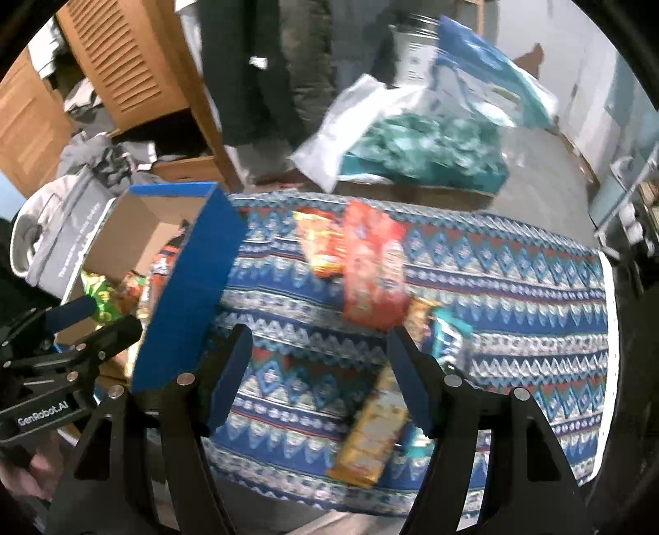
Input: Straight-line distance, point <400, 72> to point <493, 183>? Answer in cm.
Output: 36.9 cm
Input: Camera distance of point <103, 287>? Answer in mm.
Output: 262 mm
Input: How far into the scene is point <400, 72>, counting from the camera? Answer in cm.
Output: 48.6 cm
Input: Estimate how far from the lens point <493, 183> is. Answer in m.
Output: 0.407 m
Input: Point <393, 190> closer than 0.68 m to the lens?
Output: Yep
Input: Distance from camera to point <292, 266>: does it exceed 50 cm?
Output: Nope
